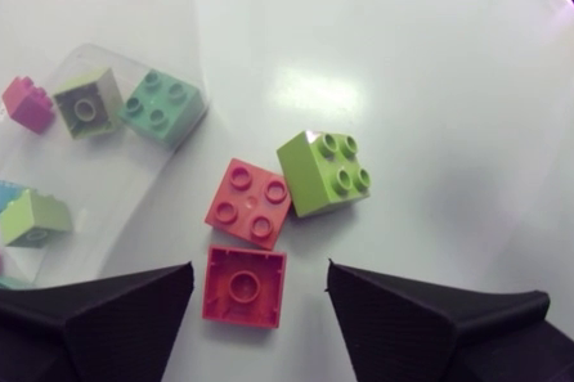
how wide would u say the coral square brick at column 249, row 203 is
Use a full sentence.
The true width of the coral square brick at column 249, row 203 is 32 mm.
From the lime-green square brick at column 323, row 172, how far is the red square duplo brick at column 243, row 287? Use a full sentence.
Taking depth into account, the lime-green square brick at column 323, row 172 and the red square duplo brick at column 243, row 287 are 57 mm apart.
